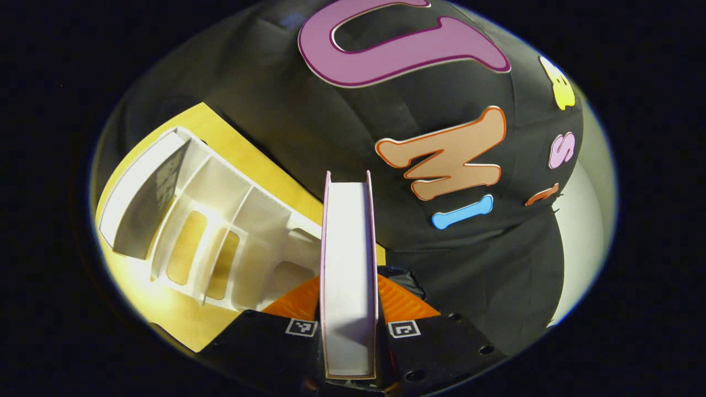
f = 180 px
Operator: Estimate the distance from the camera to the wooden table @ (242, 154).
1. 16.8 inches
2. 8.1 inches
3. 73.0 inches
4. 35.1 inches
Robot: 1
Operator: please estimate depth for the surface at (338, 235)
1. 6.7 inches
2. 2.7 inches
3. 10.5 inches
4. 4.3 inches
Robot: 4
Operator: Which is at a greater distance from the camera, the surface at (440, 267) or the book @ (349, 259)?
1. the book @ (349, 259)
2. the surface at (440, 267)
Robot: 2
